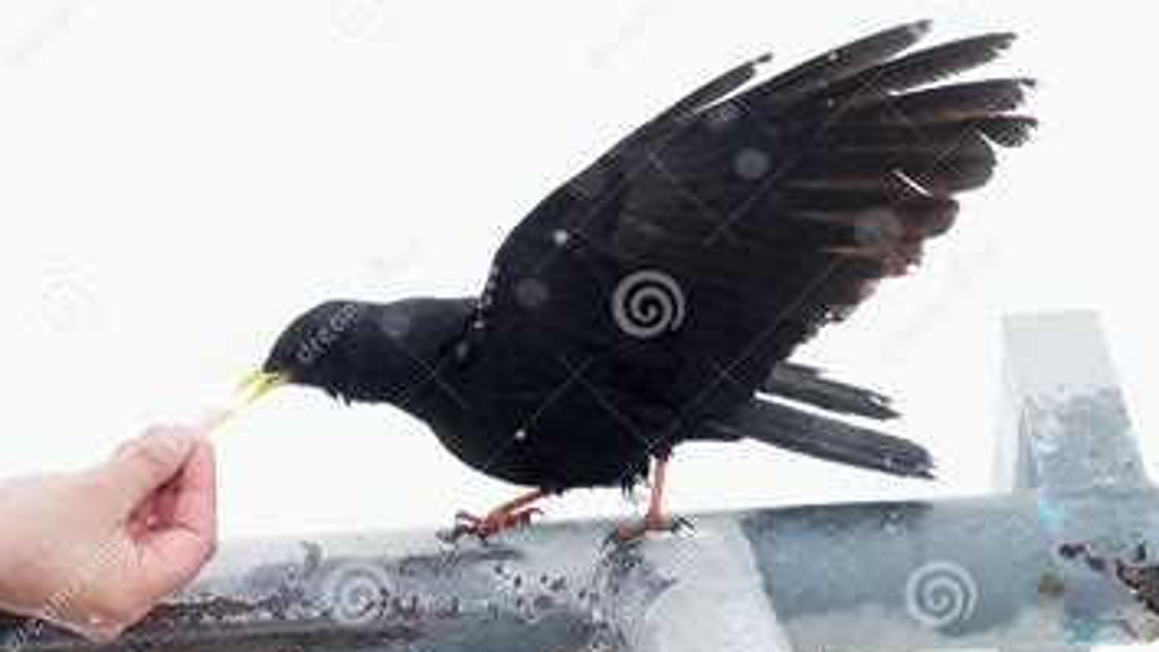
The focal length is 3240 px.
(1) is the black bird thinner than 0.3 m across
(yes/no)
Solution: yes
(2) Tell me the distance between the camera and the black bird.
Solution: approx. 1.52 m
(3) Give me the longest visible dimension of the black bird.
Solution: approx. 0.39 m
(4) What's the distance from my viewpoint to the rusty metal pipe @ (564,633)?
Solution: approx. 1.37 m
